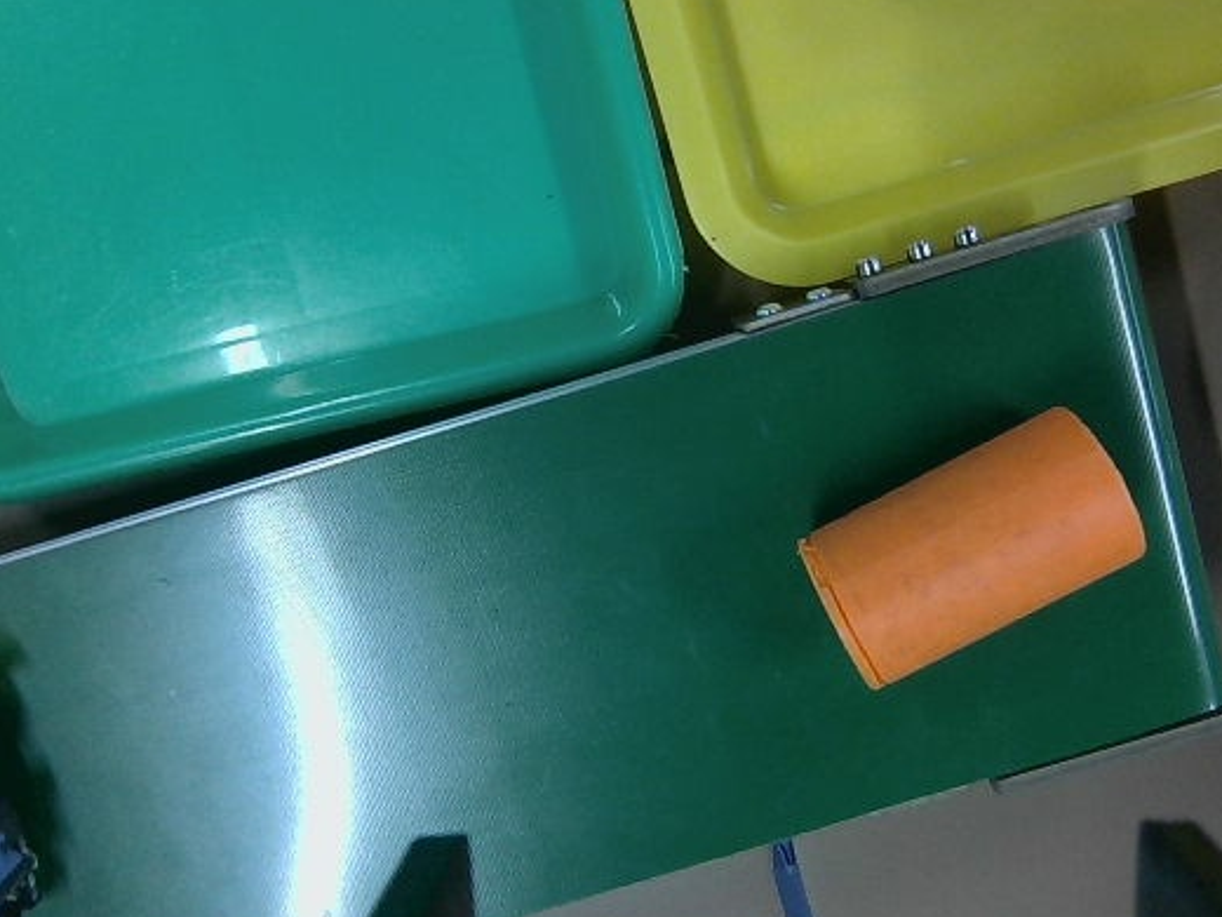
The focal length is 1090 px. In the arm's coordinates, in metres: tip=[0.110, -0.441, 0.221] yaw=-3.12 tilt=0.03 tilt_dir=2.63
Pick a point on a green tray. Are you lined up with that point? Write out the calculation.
Green tray: at (532, 628)
Going straight down, the gripper lands at: (743, 589)
Gap right in the image ≈ -0.061 m
Gap up in the image ≈ -0.009 m
Image right, in the arm's axes = (cos(yaw), sin(yaw)) = (cos(-3.12), sin(-3.12)) = (-1.000, -0.022)
Image up, in the arm's axes = (-sin(yaw), cos(yaw)) = (0.022, -1.000)
Move = gap right * image right + gap up * image up = -0.061 * (-1.000, -0.022) + (-0.009) * (0.022, -1.000) = (0.061, 0.010) m
Goal = tip + move = (0.110, -0.441) + (0.061, 0.010) = (0.171, -0.431) m
Length of the move = sqrt(0.061^2 + 0.010^2) = 0.062 m
Lined up (within 0.02 m)? 0.062 >= 0.02, so no
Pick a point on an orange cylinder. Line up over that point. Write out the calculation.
Orange cylinder: at (1028, 518)
Going straight down, the gripper lands at: (743, 589)
Gap right in the image ≈ 0.075 m
Gap up in the image ≈ 0.023 m
Image right, in the arm's axes = (cos(yaw), sin(yaw)) = (cos(-3.12), sin(-3.12)) = (-1.000, -0.022)
Image up, in the arm's axes = (-sin(yaw), cos(yaw)) = (0.022, -1.000)
Move = gap right * image right + gap up * image up = 0.075 * (-1.000, -0.022) + 0.023 * (0.022, -1.000) = (-0.074, -0.025) m
Goal = tip + move = (0.110, -0.441) + (-0.074, -0.025) = (0.036, -0.466) m
Length of the move = sqrt((-0.074)^2 + (-0.025)^2) = 0.078 m
Lined up to begin with (within 0.02 m)? 0.078 >= 0.02, so no
